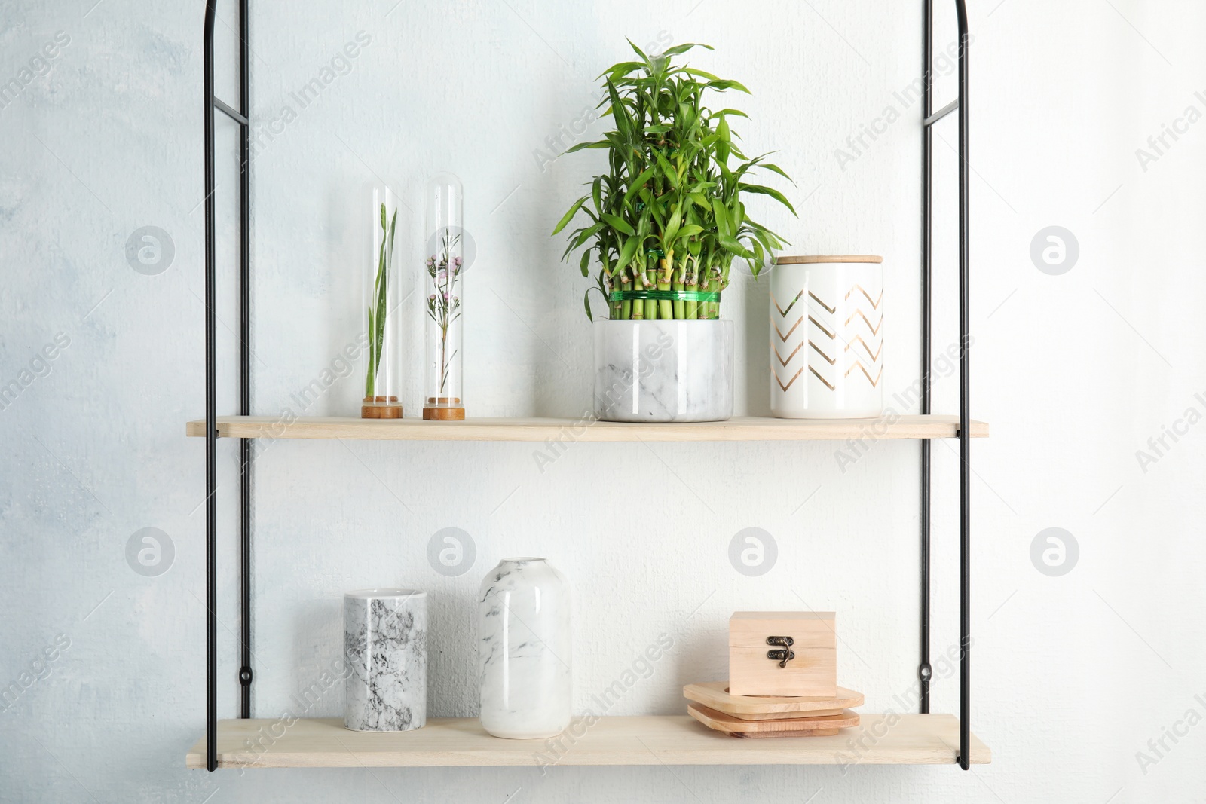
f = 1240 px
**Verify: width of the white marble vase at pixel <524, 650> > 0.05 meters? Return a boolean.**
true

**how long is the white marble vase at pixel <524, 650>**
I'd say 0.18 meters.

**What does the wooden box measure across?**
About 0.11 meters, judging by the image.

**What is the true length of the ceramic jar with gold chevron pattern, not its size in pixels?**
Around 0.16 meters, longest side.

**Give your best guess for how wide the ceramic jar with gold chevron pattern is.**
0.11 meters or so.

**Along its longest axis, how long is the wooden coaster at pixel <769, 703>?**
Estimated 0.18 meters.

